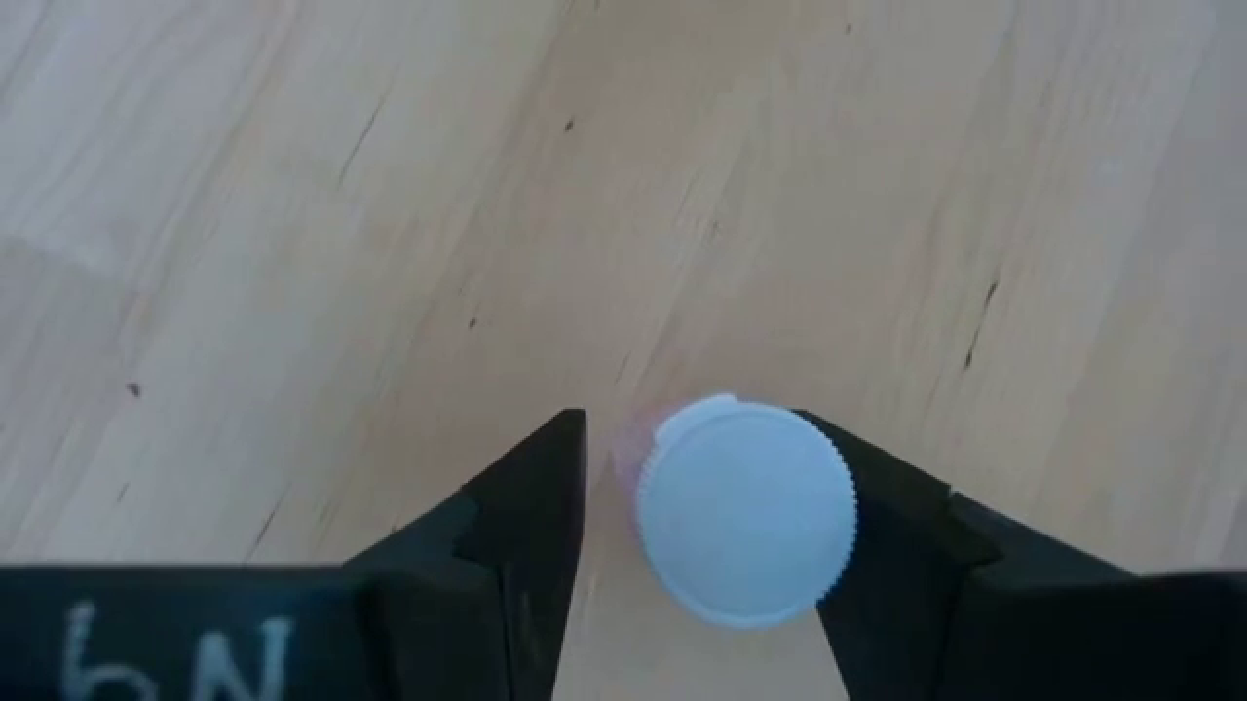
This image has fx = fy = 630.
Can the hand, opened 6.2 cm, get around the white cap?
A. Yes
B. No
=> A. Yes
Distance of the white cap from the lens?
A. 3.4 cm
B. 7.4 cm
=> B. 7.4 cm
